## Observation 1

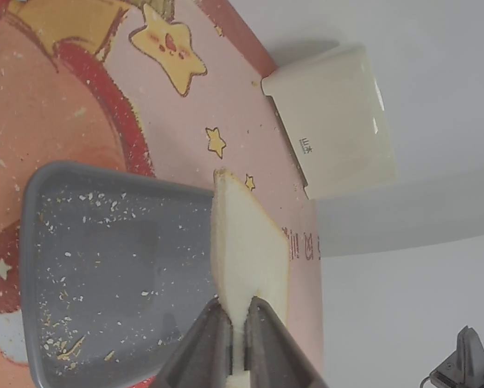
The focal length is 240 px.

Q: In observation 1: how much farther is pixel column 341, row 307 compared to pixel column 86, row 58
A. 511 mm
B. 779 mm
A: B.
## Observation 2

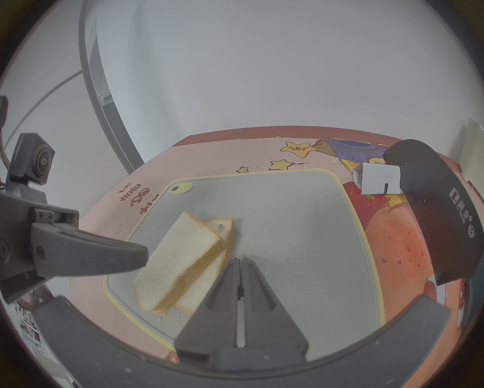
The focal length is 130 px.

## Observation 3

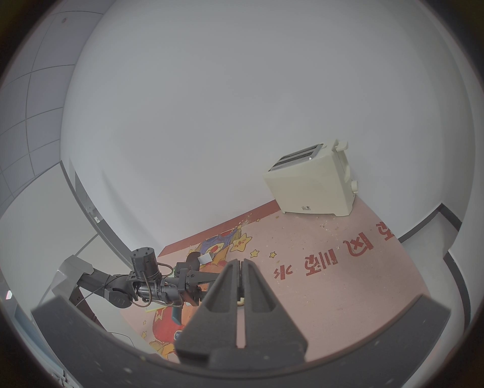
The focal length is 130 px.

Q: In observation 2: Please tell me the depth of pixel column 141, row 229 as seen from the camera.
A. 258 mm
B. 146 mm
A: B.
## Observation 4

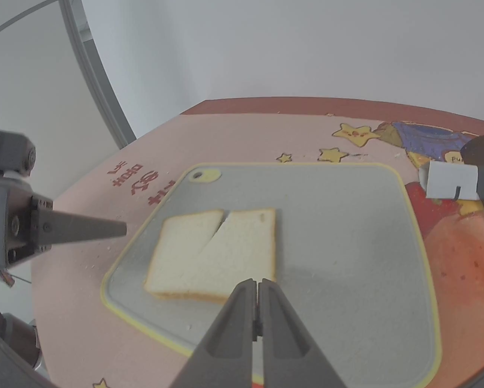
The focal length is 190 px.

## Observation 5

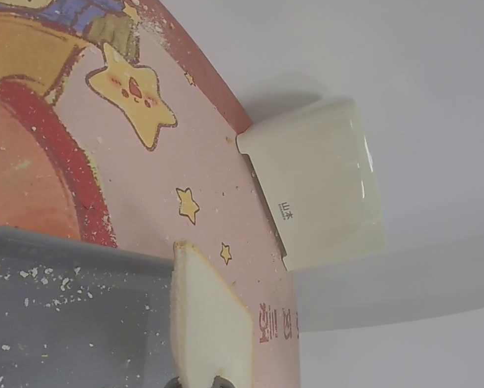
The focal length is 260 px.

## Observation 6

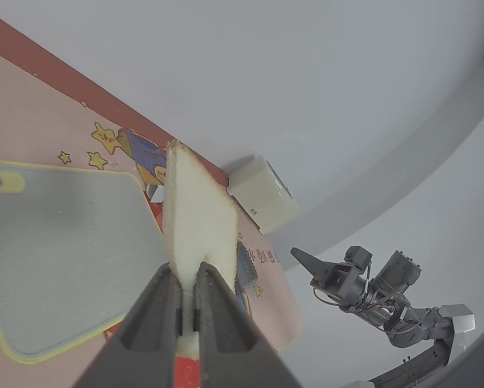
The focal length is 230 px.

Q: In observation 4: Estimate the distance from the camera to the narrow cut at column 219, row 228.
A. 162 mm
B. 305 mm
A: A.
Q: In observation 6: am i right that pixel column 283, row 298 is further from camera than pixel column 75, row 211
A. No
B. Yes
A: B.
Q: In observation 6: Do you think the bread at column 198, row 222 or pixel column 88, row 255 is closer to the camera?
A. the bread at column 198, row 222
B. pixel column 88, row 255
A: A.
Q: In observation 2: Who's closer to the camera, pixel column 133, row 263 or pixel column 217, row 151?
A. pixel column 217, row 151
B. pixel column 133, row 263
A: B.
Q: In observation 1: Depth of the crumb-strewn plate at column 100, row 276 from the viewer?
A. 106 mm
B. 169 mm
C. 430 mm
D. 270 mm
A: A.
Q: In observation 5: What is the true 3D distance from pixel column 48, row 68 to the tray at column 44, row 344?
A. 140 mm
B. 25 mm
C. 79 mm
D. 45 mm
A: A.
